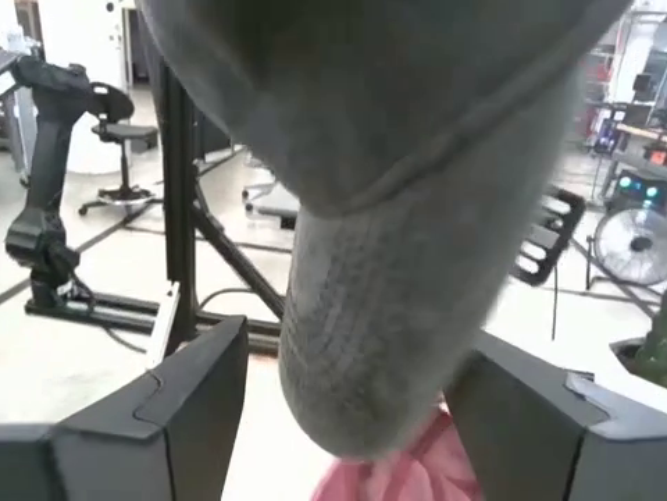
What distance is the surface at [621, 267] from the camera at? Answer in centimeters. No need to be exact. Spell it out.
three hundred four centimetres
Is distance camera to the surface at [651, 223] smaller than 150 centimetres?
no
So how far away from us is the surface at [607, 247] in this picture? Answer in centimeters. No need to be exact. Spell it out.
three hundred five centimetres
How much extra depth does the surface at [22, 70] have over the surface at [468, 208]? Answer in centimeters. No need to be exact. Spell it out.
forty-nine centimetres
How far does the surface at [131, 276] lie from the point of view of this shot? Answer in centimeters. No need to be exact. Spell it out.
two hundred forty-nine centimetres
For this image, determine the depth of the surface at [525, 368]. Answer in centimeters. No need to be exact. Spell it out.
eight centimetres
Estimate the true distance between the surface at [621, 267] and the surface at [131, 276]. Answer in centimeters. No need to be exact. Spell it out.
three hundred six centimetres
